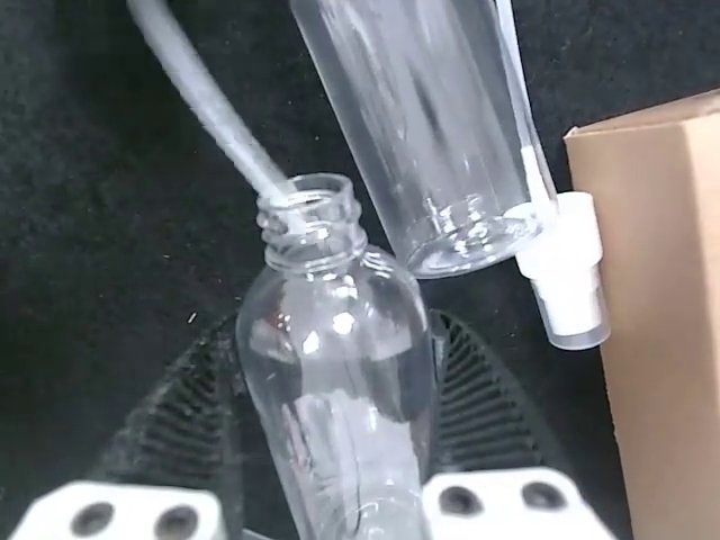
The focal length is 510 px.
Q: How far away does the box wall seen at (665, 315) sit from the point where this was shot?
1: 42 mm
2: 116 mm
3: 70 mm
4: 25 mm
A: 2
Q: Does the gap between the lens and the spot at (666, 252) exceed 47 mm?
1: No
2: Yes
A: 2
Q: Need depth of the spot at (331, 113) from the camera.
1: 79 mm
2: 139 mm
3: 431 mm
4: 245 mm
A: 2
